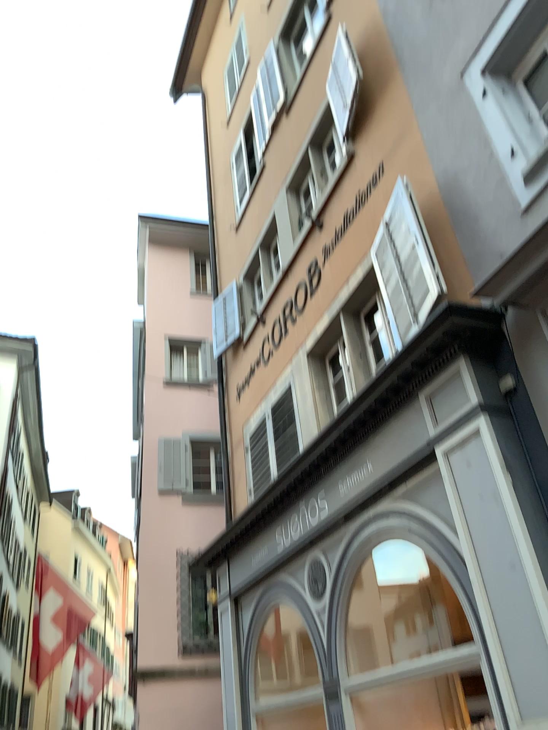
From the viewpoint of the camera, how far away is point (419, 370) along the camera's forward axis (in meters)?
4.24

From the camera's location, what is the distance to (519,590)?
3301mm

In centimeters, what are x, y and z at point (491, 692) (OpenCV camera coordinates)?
(122, 188, 341)

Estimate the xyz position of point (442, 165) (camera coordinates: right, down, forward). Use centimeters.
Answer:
(129, -146, 461)

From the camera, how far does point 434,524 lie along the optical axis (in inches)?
164

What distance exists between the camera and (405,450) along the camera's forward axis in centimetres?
445

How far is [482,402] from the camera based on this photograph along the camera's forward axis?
3818 mm

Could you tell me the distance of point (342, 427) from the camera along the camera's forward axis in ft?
16.0

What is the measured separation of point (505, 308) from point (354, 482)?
1.95m

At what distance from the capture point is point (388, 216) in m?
4.73

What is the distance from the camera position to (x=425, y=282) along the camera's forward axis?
14.8ft

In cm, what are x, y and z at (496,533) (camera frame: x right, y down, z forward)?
(128, 100, 346)

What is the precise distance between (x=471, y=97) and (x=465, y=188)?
681mm

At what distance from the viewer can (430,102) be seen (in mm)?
4789
